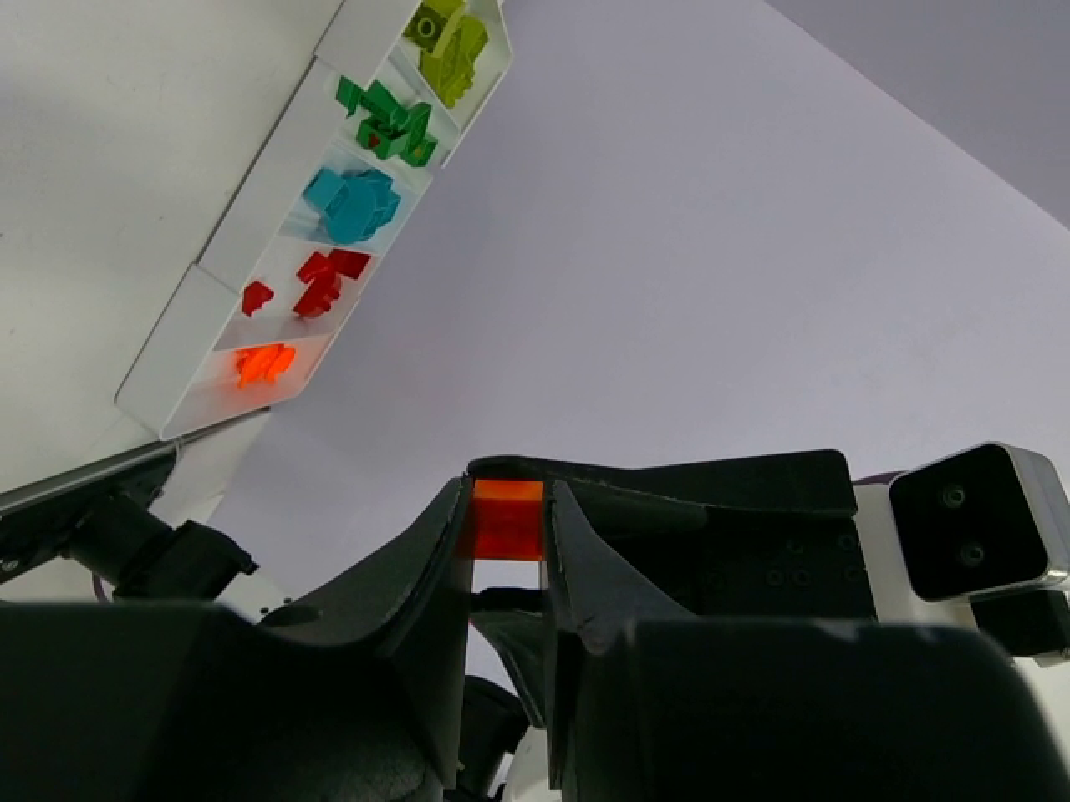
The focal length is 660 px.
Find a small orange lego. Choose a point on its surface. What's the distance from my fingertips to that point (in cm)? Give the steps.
Where the fingertips would meet: at (506, 483), depth ≈ 14.9 cm
Small orange lego: at (505, 517), depth ≈ 13.3 cm
Ahead = object depth − fingertip depth = 13.3 − 14.9 = -1.6 cm
Right of the fingertips ≈ 0.0 cm
Down from the fingertips ≈ 0.5 cm
Total distance = √(ahead² + right² + down²) = √((-1.6)² + 0.0² + 0.5²) = 1.7 cm
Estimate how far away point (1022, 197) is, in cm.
70.6
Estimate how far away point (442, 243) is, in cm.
76.7
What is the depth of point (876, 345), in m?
0.75
